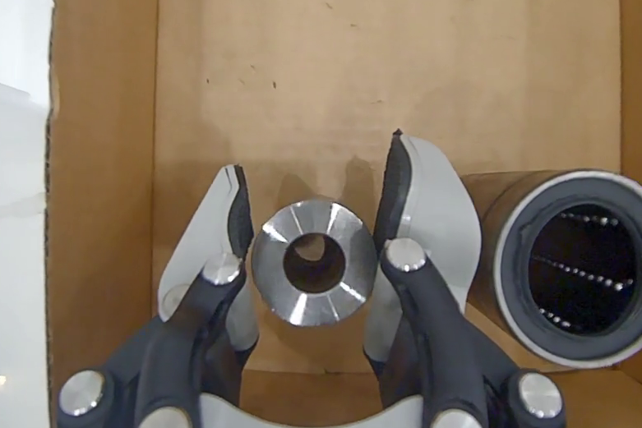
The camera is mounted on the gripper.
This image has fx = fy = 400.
To grasp the steel bushing, the gripper must open about 1.4 in.
